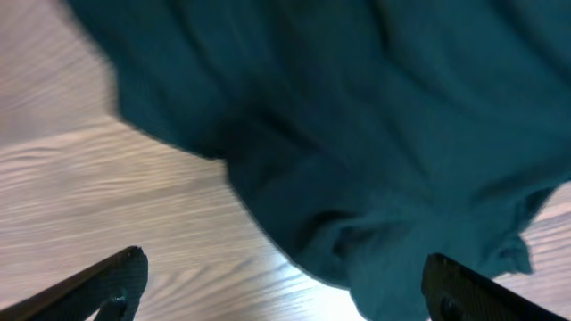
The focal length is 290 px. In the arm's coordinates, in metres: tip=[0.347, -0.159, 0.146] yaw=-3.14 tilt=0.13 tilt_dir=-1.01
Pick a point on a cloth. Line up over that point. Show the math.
Cloth: at (377, 108)
Spot straight below the gripper: (298, 141)
Gap right in the picture ≈ 0.060 m
Gap up in the picture ≈ 0.028 m
Picture right, in the arm's axes = (cos(yaw), sin(yaw)) = (cos(-3.14), sin(-3.14)) = (-1.000, -0.002)
Picture up, in the arm's axes = (-sin(yaw), cos(yaw)) = (0.002, -1.000)
Move = gap right × picture right + gap up × picture up = 0.060 × (-1.000, -0.002) + 0.028 × (0.002, -1.000) = (-0.060, -0.028) m
New position = tip + move = (0.347, -0.159) + (-0.060, -0.028) = (0.287, -0.187) m
Length of the move = √((-0.060)² + (-0.028)²) = 0.066 m
Lined up before the move (within 0.02 m)? 0.066 ≥ 0.02, so no
